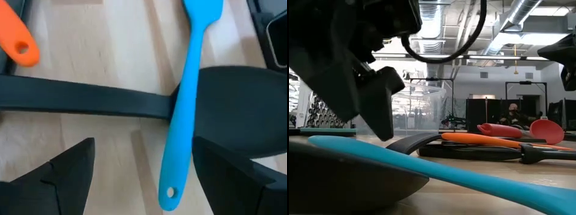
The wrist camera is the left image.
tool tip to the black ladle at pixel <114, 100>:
3.4 centimeters.
